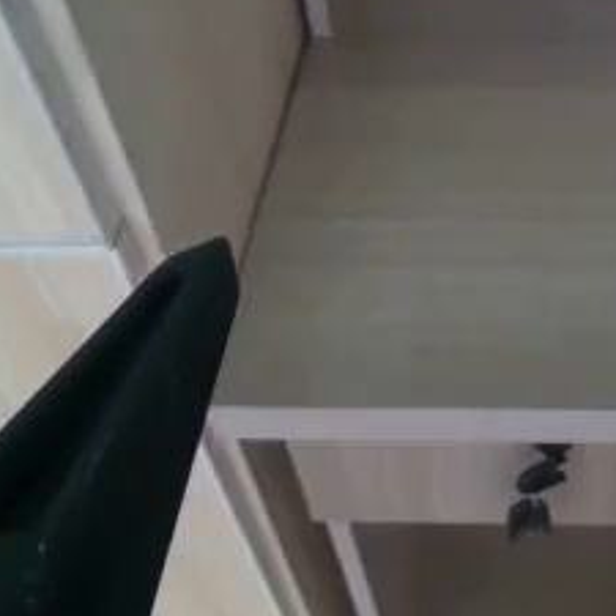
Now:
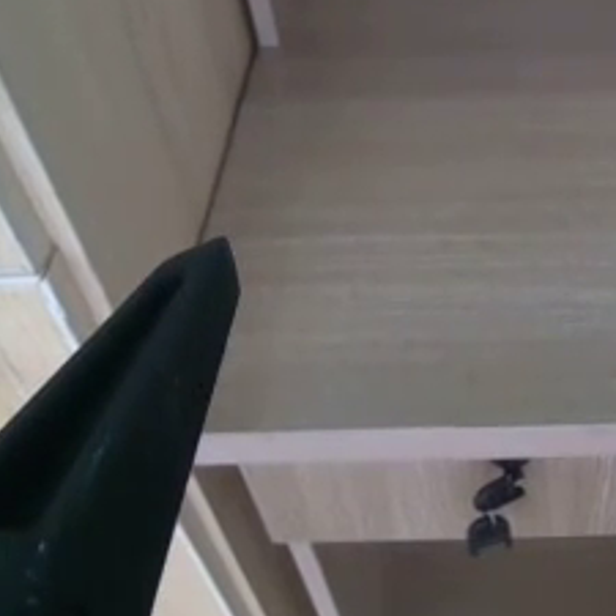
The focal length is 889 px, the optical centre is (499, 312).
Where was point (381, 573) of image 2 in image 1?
[415, 557]
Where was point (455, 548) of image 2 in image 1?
[494, 532]
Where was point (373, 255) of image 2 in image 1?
[422, 241]
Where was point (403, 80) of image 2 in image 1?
[453, 72]
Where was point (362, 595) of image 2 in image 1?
[396, 579]
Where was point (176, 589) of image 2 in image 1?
[218, 564]
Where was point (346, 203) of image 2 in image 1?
[396, 190]
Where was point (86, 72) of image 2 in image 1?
[158, 51]
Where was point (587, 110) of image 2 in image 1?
out of view
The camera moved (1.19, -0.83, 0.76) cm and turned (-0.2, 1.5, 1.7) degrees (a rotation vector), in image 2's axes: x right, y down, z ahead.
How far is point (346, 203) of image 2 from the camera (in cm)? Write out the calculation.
Same point in image 1: (396, 190)
Lens distortion: small
Corrected for the turn = (396, 190) rotated by (0.2, -1.5, -1.7) degrees = (369, 190)
Shift in x = 369 - 346 = 23 px
Pixels from centre = 369 - 499 = -130 px
Depth = (focal length × move right - pixels from centre × move ahead) / shift = (889 × 1.19 - (-130) × 0.76) / 23 = (1057.91 - (-98.8)) / 23 = 1156.71 / 23 = 50.3 cm
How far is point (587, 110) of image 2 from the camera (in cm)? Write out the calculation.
Same point in image 1: out of view, so can't triangulate
Depth ≈ 54.4 cm
